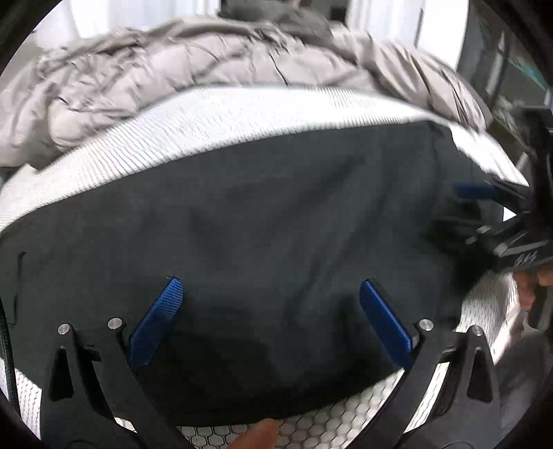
Find the black pants. Give the pixel, then the depth in inches. 277,225, 7.5 inches
Estimate the distance from the camera to pixel 189,127. Use inches. 14.9 inches
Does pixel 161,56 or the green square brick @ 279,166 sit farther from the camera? I can't see the green square brick here.
